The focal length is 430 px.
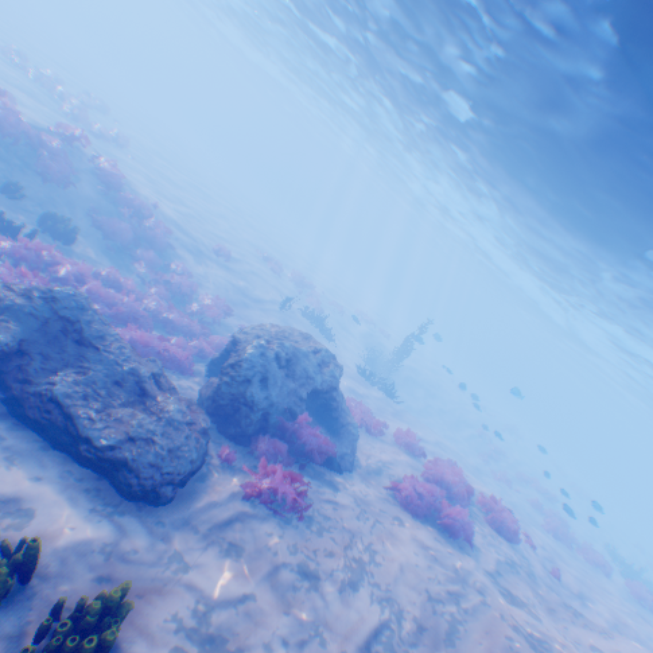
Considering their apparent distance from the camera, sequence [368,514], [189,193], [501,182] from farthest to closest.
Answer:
[189,193], [501,182], [368,514]

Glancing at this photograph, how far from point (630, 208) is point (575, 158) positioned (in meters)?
2.66

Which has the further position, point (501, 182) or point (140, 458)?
point (501, 182)

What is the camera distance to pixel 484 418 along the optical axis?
42.1 m

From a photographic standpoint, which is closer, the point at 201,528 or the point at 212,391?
the point at 201,528

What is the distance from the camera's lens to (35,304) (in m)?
7.92

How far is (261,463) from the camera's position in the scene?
29.0ft

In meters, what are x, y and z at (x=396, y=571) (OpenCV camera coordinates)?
(1.44, 5.00, 8.48)

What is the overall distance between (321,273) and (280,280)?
612 inches

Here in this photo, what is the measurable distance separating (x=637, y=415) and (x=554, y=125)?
72.3 meters

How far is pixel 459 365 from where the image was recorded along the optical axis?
2719 inches

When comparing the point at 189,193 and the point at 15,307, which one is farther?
the point at 189,193

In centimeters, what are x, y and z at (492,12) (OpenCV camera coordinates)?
(461, -864, 1213)

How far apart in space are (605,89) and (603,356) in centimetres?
4153

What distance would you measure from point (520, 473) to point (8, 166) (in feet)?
114

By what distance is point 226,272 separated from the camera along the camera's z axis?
77.6ft

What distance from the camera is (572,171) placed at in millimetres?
16104

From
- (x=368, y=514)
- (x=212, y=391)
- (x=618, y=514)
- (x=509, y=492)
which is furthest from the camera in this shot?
(x=618, y=514)

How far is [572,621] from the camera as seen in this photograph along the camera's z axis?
10467mm

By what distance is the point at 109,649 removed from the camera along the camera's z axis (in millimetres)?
4719

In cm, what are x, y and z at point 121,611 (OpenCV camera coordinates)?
(-242, 340, 509)

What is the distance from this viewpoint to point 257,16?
1329 inches

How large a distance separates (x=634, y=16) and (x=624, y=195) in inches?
294
